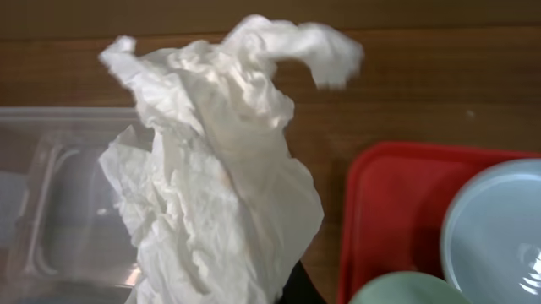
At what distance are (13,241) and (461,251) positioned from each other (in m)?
0.486

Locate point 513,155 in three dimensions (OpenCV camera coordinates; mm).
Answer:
(240, 3, 268)

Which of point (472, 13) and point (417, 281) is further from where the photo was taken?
point (472, 13)

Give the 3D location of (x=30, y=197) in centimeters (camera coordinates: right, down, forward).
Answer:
(-28.9, 5.3, 32.6)

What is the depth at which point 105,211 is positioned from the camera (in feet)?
1.059

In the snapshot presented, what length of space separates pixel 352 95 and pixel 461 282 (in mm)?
219

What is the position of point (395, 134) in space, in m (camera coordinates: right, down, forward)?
(0.138, -0.020, 0.303)

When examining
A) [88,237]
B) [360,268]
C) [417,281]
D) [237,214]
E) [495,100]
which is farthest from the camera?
[88,237]

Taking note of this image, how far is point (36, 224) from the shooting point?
1.075ft

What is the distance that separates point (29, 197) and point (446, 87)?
0.505m

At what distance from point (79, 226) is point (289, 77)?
1.010 ft

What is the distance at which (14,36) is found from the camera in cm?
39.3

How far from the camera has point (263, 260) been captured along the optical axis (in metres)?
0.068

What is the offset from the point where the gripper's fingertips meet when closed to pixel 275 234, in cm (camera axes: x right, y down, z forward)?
(0.2, -1.3, -2.5)

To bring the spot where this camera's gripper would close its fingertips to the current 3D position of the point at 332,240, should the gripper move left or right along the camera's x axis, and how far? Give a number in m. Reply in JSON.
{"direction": "right", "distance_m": 0.066}

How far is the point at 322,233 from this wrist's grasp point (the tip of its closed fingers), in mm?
211

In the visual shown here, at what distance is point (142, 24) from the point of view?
0.375 meters

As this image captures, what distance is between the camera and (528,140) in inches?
11.22

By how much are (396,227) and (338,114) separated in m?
0.136

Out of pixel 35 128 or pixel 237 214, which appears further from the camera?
pixel 35 128

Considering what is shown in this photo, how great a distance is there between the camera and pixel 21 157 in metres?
0.311

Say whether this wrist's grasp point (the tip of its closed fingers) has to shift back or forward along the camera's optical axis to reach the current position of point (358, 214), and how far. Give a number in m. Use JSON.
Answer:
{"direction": "forward", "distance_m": 0.193}

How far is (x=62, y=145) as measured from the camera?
0.343 metres

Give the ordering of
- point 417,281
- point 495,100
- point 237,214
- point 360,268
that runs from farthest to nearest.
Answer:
point 495,100
point 360,268
point 417,281
point 237,214

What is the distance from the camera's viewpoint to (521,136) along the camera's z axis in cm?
28.7

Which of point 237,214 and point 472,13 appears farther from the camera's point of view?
point 472,13

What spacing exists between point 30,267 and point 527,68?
0.610 metres
